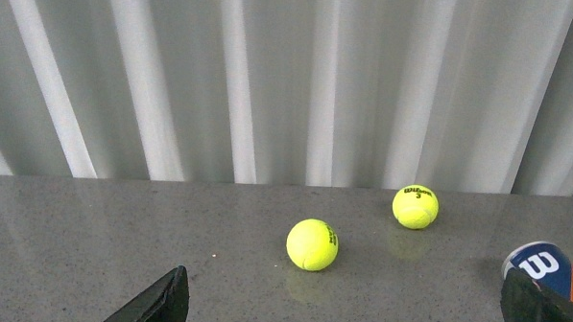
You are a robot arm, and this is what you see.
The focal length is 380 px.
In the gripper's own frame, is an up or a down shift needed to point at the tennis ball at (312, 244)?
Down
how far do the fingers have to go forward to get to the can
About 238 mm
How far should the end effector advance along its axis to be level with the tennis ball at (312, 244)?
About 308 mm
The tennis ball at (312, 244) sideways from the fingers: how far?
1 mm to the left
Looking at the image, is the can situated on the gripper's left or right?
Right
